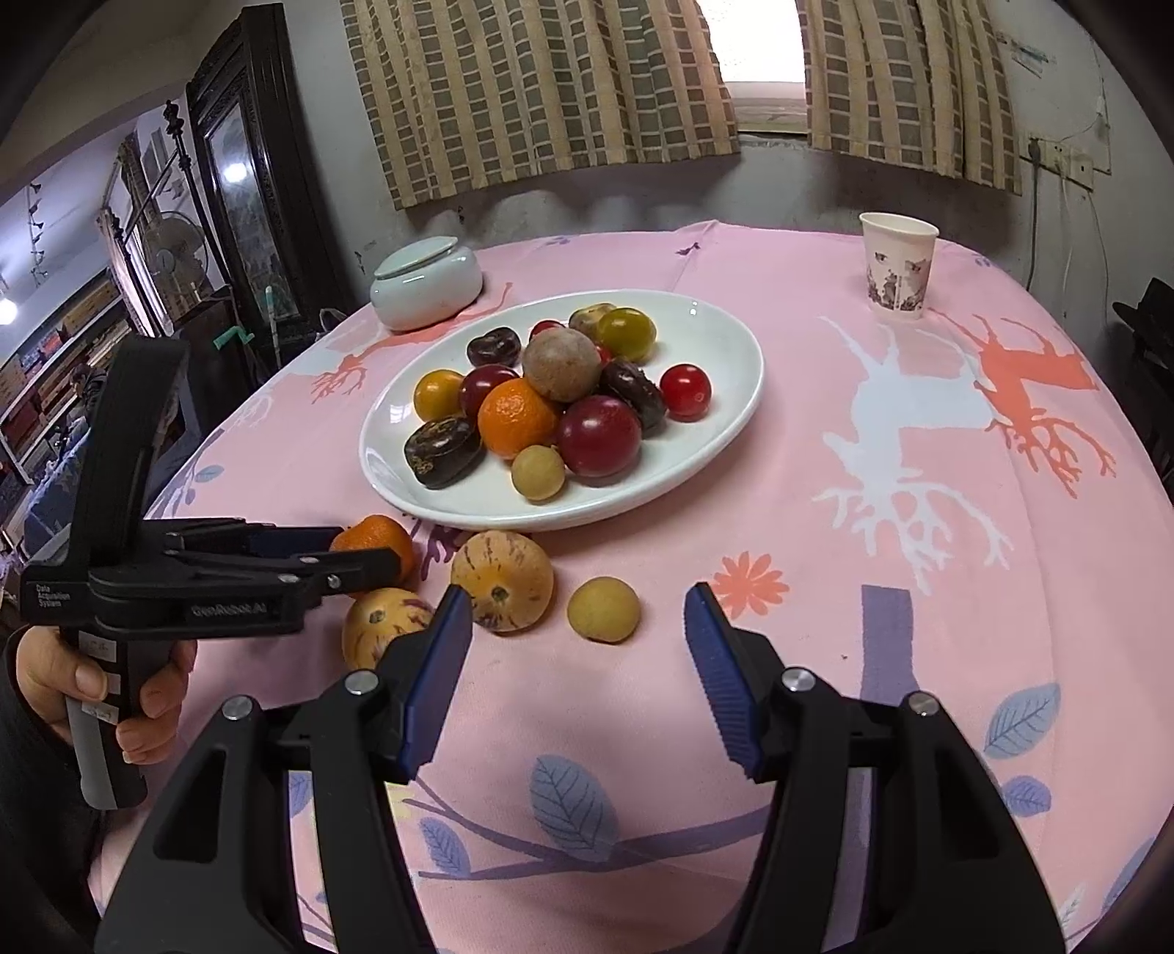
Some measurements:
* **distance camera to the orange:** 191 mm.
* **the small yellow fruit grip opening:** 29 mm.
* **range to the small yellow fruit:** 164 mm.
